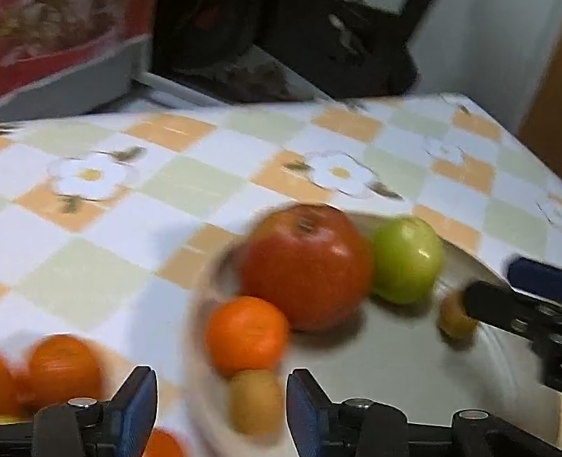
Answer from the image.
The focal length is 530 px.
Need depth of the round beige plate at column 394, row 372 from the camera. Answer: 0.259 meters
The point at column 277, row 74 further away than the small brown round fruit at column 256, row 401? Answer: Yes
Tell me which of the point at column 259, row 332 and the point at column 137, row 85 sits nearer to the lens. Answer: The point at column 259, row 332
Can you tell how far the point at column 32, row 167 is from the camera? Answer: 0.334 meters
